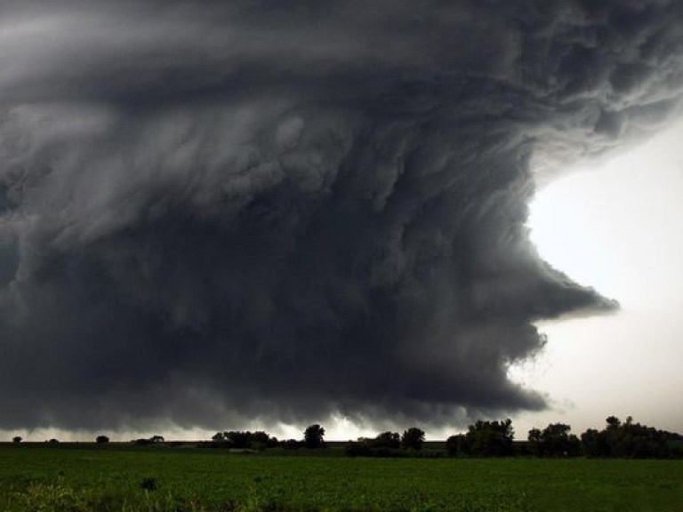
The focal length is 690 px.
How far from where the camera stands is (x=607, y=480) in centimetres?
6269

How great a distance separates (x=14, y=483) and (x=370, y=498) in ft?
97.3

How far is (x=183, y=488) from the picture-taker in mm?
48531

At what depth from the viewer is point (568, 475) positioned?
70500 mm

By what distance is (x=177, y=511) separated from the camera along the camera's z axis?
32.1 metres

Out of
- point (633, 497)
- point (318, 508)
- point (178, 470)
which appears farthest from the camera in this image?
point (178, 470)

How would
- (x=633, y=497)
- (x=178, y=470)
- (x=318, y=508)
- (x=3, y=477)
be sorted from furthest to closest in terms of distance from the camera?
1. (x=178, y=470)
2. (x=3, y=477)
3. (x=633, y=497)
4. (x=318, y=508)

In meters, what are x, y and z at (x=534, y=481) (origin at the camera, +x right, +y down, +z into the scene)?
(17.28, 20.24, 61.59)

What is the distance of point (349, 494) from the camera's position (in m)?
46.0

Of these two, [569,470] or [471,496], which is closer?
[471,496]

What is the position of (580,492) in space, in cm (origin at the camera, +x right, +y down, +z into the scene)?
(1702, 1689, 4891)

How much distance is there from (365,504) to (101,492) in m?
15.3

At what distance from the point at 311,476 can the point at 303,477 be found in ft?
11.4

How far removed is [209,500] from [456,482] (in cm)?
2782

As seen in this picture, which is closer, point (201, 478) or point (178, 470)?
point (201, 478)

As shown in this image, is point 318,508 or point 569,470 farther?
point 569,470

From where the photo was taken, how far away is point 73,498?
3606 cm

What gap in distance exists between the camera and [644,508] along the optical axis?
38.9 meters

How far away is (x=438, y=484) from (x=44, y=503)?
34.3m

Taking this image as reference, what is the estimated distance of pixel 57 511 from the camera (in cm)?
3094

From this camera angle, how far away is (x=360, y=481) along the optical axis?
198 feet

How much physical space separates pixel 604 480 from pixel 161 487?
39393mm

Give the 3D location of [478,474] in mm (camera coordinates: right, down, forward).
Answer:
(14784, 23644, 74312)
